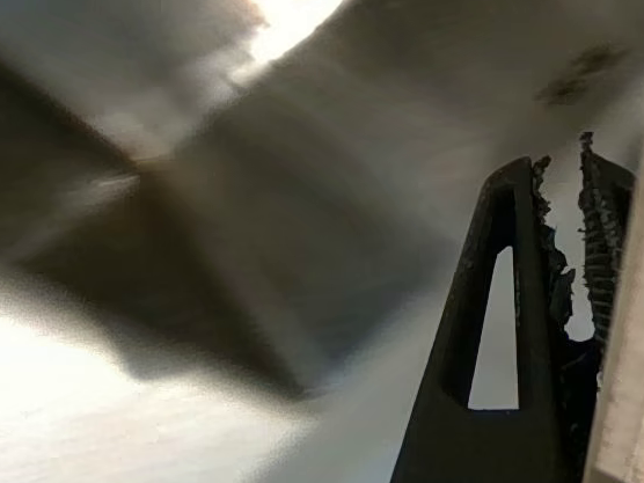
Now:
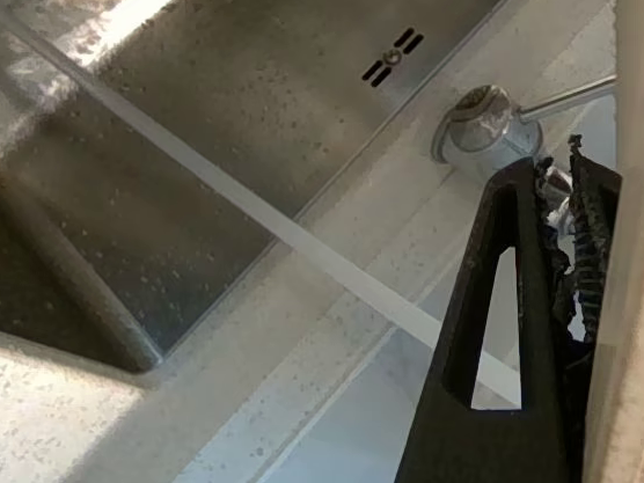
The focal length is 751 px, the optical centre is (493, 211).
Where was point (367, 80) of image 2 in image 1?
[541, 99]
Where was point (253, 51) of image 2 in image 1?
[422, 62]
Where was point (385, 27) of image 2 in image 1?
[563, 44]
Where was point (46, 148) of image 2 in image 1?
[206, 154]
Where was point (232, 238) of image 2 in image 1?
[396, 260]
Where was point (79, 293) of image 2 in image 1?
[236, 309]
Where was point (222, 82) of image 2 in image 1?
[389, 94]
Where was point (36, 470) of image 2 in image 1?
out of view
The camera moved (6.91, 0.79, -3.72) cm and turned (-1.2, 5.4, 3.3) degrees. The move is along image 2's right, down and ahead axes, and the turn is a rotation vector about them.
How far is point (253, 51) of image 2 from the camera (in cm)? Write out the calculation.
Match in image 1: (422, 62)
Lens distortion: small
Corrected for the turn = (422, 62) rotated by (1.2, -5.4, -3.3) degrees = (340, 50)
Shift in x = 340 - 253 = 87 px
Pixels from centre = 340 - 493 = -153 px
Depth = (focal length * move right - pixels from centre * move ahead) / shift = (751 * 6.91 - (-153) * (-3.72)) / 87 = (5189.41 - 569.16) / 87 = 4620.25 / 87 = 53.1 cm
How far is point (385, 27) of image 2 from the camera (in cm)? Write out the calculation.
Match in image 1: (563, 44)
Lens distortion: small
Corrected for the turn = (563, 44) rotated by (1.2, -5.4, -3.3) degrees = (482, 26)
Shift in x = 482 - 385 = 97 px
Pixels from centre = 482 - 493 = -11 px
Depth = (focal length * move right - pixels from centre * move ahead) / shift = (751 * 6.91 - (-11) * (-3.72)) / 97 = (5189.41 - 40.92) / 97 = 5148.49 / 97 = 53.1 cm
